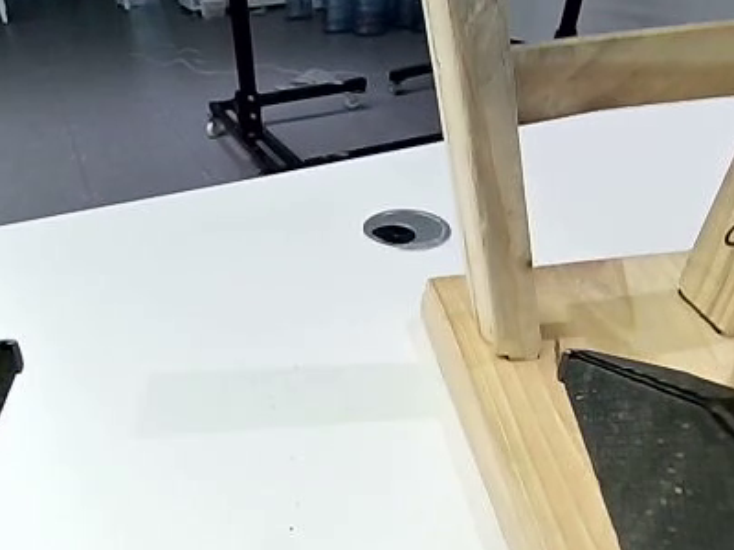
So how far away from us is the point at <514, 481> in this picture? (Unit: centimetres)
The depth is 19.4 centimetres.
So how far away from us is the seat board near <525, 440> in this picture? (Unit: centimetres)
The depth is 20.7 centimetres.
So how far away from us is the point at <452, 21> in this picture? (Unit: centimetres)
The depth is 19.6 centimetres.
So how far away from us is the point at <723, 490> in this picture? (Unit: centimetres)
The depth is 6.6 centimetres.
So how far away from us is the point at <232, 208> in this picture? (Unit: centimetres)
The depth is 39.4 centimetres.
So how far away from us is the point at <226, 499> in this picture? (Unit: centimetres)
The depth is 20.4 centimetres.
